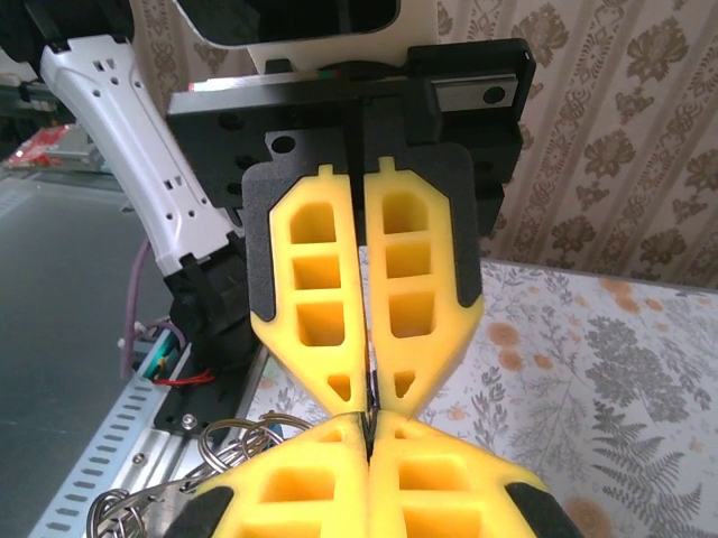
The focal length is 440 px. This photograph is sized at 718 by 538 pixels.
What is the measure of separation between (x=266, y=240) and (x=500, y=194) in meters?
0.09

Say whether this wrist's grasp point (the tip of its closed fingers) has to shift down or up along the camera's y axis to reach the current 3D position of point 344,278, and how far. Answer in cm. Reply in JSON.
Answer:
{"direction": "up", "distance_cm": 3.3}

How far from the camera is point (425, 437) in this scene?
3.04 inches

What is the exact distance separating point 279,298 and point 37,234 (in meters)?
0.70

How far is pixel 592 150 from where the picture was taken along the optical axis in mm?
612

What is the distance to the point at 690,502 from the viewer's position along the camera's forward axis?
1.301 feet

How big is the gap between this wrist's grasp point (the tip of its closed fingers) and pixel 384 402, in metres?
0.008

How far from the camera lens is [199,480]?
373 mm

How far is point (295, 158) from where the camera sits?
0.11 meters

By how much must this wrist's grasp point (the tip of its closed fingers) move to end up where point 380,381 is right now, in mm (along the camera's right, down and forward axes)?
(3, -11, 4)

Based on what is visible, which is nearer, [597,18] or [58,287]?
[597,18]

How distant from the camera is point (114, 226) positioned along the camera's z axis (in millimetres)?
657

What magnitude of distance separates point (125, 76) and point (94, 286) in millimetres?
310

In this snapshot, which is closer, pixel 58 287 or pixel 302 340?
pixel 302 340

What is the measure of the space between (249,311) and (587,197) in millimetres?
531

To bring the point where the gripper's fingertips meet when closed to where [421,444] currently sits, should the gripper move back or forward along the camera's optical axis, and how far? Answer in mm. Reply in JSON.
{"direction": "back", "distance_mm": 19}

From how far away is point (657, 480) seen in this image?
1.347 feet

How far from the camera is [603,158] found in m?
0.62

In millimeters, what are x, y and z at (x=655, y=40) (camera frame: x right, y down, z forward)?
(352, -274, 519)

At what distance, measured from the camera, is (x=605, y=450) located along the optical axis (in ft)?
1.41

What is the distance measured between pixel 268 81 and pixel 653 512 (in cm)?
47.5

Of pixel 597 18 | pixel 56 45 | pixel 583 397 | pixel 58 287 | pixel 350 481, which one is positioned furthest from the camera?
pixel 58 287

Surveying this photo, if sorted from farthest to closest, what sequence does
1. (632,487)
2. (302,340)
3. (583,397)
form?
(583,397) > (632,487) > (302,340)

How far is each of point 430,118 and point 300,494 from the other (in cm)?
9.0

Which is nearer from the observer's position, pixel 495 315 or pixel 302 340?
pixel 302 340

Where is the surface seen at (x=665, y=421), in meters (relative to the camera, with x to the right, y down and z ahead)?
(0.323, 0.163, 0.460)

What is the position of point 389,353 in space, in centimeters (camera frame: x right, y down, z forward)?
(0.6, 1.9, 9.8)
